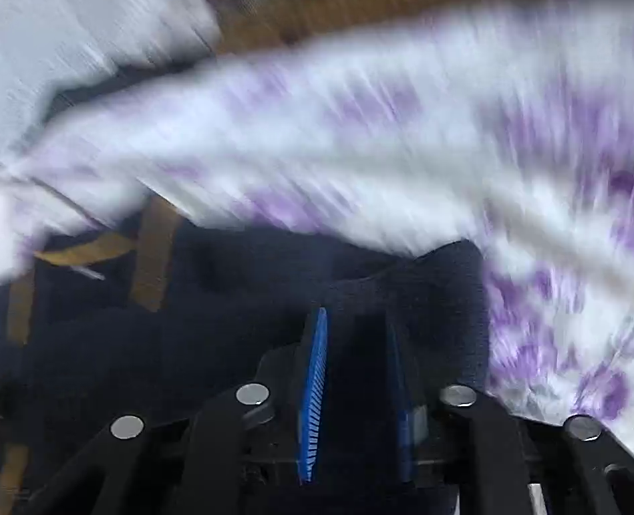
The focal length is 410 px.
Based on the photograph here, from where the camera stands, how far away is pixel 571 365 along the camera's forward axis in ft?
0.36

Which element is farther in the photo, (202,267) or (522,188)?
(202,267)

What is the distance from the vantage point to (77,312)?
0.688 feet

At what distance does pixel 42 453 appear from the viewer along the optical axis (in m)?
0.15

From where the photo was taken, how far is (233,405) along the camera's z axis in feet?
0.25

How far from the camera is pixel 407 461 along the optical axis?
0.07 meters

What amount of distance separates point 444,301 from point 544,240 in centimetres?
4.6

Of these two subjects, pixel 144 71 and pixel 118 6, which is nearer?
pixel 118 6

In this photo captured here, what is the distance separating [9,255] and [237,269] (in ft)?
0.87

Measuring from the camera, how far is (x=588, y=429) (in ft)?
0.20

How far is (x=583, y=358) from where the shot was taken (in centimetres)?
11.0

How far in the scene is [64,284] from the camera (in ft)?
0.75

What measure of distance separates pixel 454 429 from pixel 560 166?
115 mm

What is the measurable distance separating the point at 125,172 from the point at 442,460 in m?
0.25

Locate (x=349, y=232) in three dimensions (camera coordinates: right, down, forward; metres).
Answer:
(0.013, -0.010, 0.166)

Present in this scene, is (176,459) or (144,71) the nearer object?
(176,459)

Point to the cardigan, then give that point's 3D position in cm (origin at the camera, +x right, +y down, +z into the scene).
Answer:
[408,293], at (3.0, 1.2, 13.2)

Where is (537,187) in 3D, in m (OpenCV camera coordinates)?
(0.084, -0.026, 0.140)
